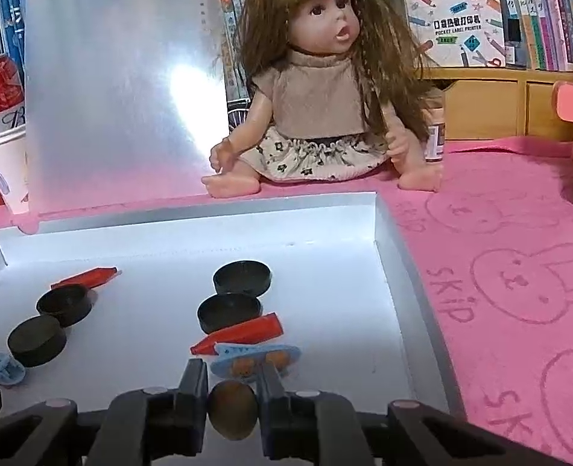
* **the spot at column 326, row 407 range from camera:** 3.4 inches.
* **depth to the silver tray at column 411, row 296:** 8.0 inches.
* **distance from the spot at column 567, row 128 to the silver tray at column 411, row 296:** 15.9 inches.
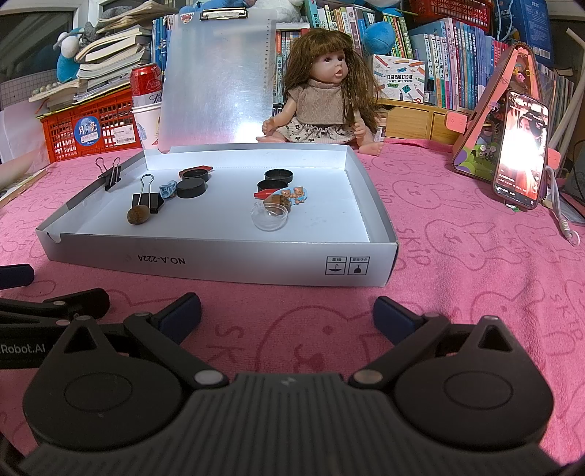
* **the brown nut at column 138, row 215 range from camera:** 9.1 inches.
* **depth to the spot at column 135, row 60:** 16.7 inches.
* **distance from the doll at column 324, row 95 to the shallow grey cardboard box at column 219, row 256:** 15.2 inches.
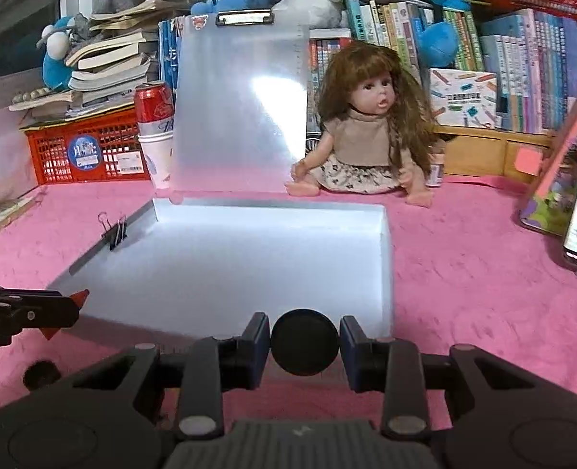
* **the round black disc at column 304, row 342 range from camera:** 5.7 inches.
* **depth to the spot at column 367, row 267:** 13.6 inches.
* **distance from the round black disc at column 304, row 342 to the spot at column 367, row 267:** 8.4 inches.
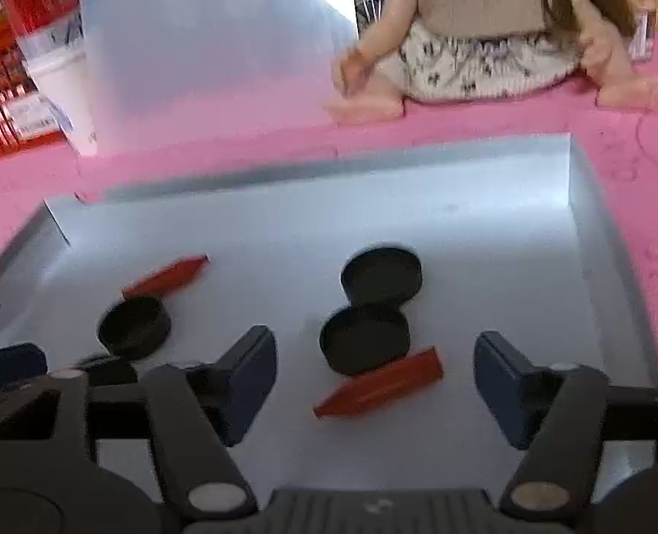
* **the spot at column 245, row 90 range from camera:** 15.5 inches.
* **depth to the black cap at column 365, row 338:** 8.0 inches.
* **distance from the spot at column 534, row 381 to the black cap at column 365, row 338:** 4.4 inches.
